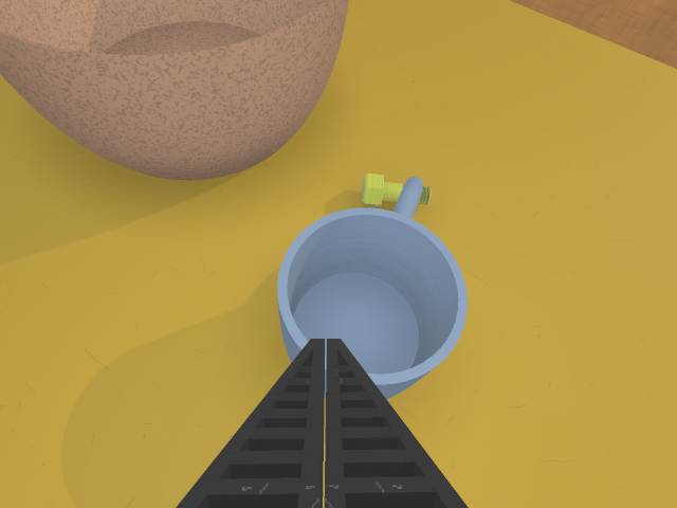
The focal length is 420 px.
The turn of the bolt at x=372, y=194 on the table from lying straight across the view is 3 degrees.
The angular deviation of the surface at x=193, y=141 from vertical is 10 degrees.
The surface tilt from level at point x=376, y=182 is 1 degree.
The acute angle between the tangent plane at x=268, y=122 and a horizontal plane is 80 degrees.
